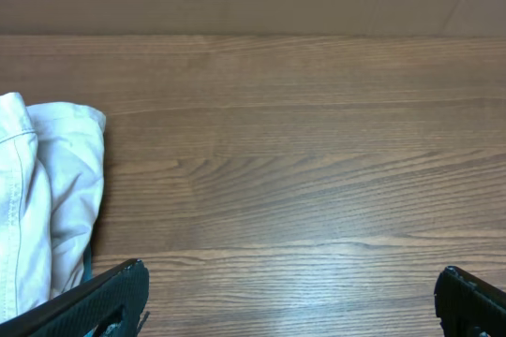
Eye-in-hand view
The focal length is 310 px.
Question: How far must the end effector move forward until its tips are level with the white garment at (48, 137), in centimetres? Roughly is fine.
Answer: 25 centimetres

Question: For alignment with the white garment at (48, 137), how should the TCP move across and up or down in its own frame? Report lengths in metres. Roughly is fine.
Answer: left 0.28 metres; down 0.04 metres

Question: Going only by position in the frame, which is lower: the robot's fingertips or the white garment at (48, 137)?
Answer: the robot's fingertips

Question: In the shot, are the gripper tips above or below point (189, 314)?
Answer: above

